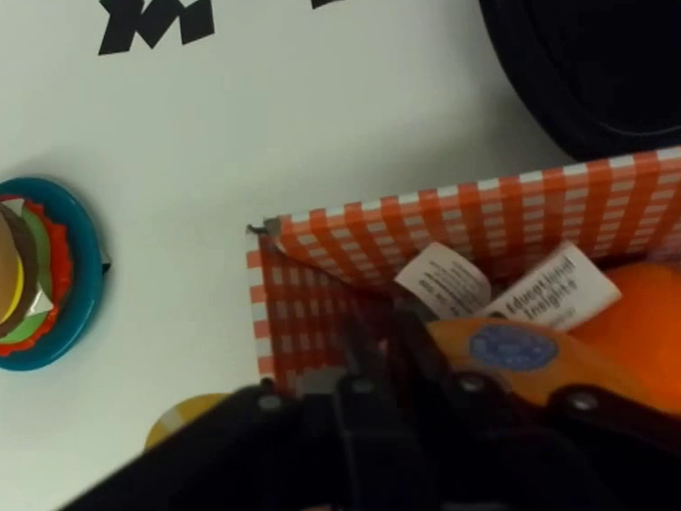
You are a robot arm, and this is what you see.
Looking at this photo, what's the depth of pixel (21, 29)? A rough figure will do.
=> 13 inches.
distance from camera to pixel (37, 58)? A rough figure will do.
=> 13 inches.
camera to pixel (655, 66) distance pls
A rough figure will do.
=> 10 inches.
If I'm looking through this camera, how far away is pixel (381, 291)? A rough figure will do.
=> 10 inches.
What's the camera's distance to pixel (6, 139)? A rough figure will do.
=> 13 inches.
What is the distance between the camera and pixel (341, 268)? A rough figure will do.
=> 9 inches.
what is distance of pixel (501, 12) to the camera
A rough figure will do.
=> 10 inches.
